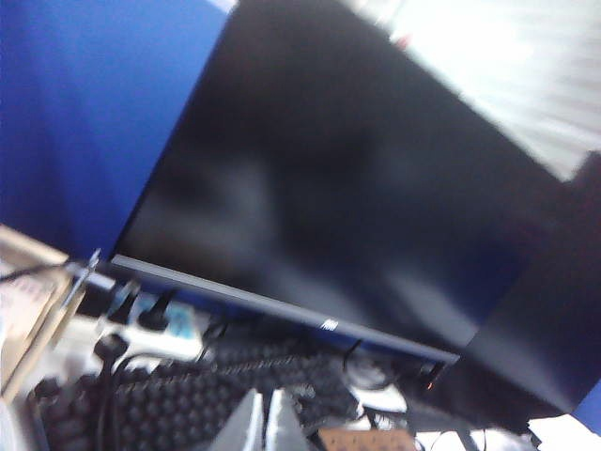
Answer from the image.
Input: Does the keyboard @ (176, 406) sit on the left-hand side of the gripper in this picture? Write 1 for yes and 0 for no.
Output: 1
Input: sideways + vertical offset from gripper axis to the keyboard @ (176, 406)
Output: Move 137 millimeters left and 316 millimeters down.
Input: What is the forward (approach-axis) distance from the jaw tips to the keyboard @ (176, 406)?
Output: About 246 millimeters, forward only.
